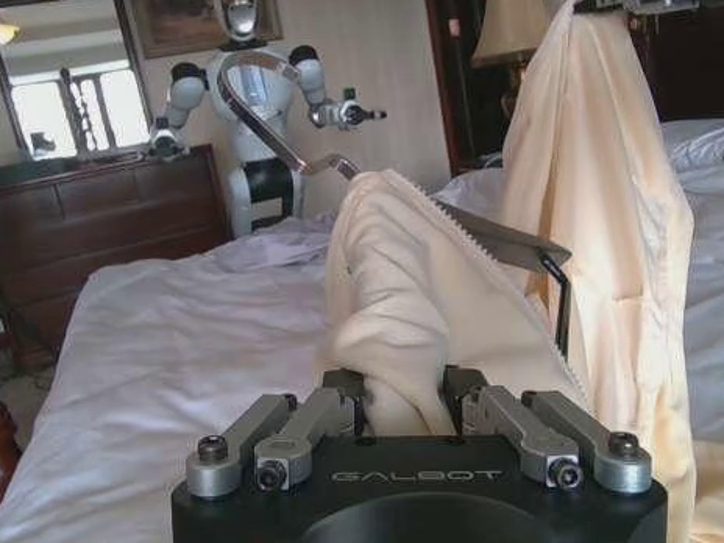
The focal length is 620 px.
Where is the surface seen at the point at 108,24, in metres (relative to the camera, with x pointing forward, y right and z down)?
(3.216, -1.354, -1.322)

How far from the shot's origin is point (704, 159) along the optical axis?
5.683 ft

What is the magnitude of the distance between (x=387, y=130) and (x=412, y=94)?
0.285 metres

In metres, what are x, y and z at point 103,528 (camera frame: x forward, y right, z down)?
(0.568, -0.235, 0.233)

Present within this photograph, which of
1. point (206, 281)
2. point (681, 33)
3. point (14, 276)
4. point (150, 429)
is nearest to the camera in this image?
point (150, 429)

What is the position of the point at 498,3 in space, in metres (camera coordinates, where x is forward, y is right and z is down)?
(2.624, 0.597, -1.170)

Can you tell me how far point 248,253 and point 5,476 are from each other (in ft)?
2.237

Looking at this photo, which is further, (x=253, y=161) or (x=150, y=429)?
(x=253, y=161)

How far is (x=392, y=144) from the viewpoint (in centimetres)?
395.0

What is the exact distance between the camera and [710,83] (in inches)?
81.94

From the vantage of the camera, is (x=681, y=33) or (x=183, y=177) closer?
(x=681, y=33)

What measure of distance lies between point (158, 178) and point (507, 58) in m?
1.779

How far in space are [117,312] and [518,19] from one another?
209.3 centimetres

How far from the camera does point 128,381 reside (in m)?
0.899

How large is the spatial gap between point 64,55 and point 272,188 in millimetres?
1776

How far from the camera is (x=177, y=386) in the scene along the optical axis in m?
0.841

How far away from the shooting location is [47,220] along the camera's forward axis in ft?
9.583

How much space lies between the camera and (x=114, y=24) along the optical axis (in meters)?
3.228

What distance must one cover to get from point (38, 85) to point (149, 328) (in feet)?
8.608

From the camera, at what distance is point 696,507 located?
1.554 feet

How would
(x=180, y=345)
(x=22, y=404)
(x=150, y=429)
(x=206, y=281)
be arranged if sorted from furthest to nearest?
(x=22, y=404)
(x=206, y=281)
(x=180, y=345)
(x=150, y=429)

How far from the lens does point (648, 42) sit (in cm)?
226.5
